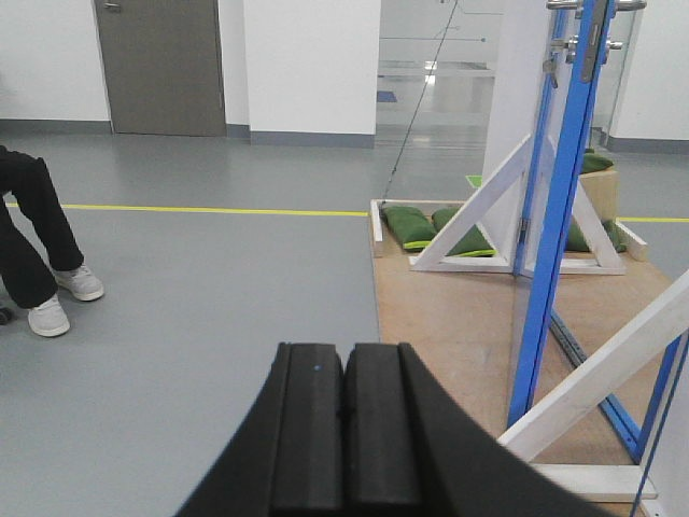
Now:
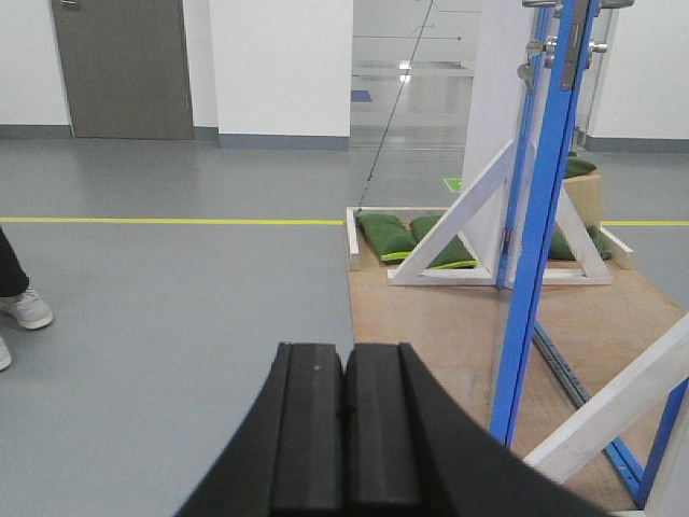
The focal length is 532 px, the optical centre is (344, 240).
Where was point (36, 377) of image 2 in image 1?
[91, 341]
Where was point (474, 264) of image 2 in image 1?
[492, 253]
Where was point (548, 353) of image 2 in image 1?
[559, 334]
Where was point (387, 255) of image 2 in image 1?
[409, 244]
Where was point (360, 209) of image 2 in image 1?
[384, 201]
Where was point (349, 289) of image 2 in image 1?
[373, 273]
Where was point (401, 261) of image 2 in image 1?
[422, 249]
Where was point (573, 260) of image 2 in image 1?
[588, 251]
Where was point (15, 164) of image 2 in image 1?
[60, 157]
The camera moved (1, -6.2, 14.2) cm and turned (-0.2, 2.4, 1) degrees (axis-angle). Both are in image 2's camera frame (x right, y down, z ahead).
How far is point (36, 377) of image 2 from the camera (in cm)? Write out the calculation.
Same point in image 1: (91, 341)
Lens distortion: small
Without the rotation = (91, 341) rotated by (0.2, -2.4, -1) degrees = (65, 346)
Parallax in y = 346 - 377 = -31 px
Pixels from centre = 346 - 240 = 106 px
Depth = (focal length × move down - pixels from centre × move ahead) / parallax = (532 × (-6.2) - 106 × 14.2) / (-31) = (-3298.4 - 1505.2) / (-31) = -4803.6 / (-31) = 155.0 cm
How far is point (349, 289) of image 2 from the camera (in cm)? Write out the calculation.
Same point in image 1: (373, 273)
Lens distortion: small
Without the rotation = (373, 273) rotated by (0.2, -2.4, -1) degrees = (351, 271)
Parallax in y = 271 - 289 = -18 px
Pixels from centre = 271 - 240 = 31 px
Depth = (focal length × move down - pixels from centre × move ahead) / parallax = (532 × (-6.2) - 31 × 14.2) / (-18) = (-3298.4 - 440.2) / (-18) = -3738.6 / (-18) = 207.7 cm
